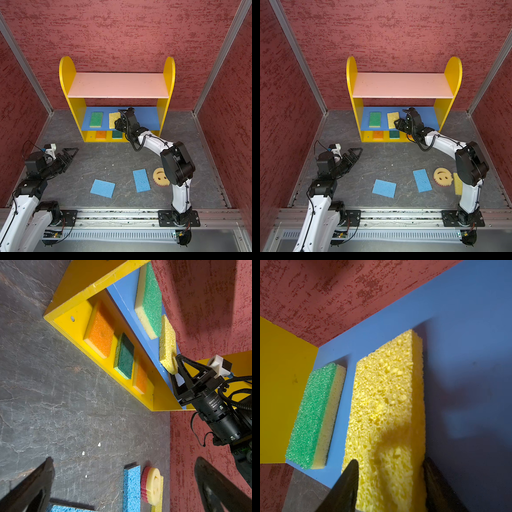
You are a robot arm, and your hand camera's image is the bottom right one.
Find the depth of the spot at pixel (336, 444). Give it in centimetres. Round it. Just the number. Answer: 17
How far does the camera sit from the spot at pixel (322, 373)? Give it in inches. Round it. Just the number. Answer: 8
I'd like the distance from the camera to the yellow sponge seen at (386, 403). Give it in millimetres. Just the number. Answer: 107
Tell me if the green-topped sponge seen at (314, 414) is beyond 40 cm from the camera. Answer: no
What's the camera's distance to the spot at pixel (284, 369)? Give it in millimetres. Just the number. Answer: 256
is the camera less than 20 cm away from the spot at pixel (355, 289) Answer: no
